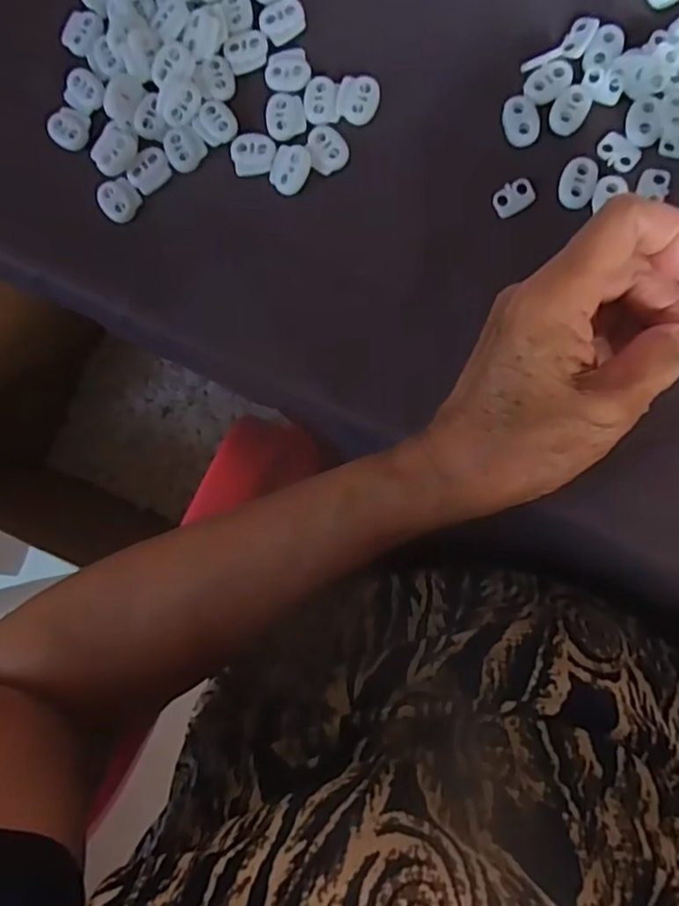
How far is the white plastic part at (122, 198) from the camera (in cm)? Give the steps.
Edges: (103, 182), (132, 219)
True size ≈ 2.4 cm
Size in pixels = √((132 − 103)² + (219 − 182)²) = 47 px
Focal length ≈ 630 px
Depth = focal length × true size / size in pixels = 630 × 2.4 / 47 = 32.2 cm
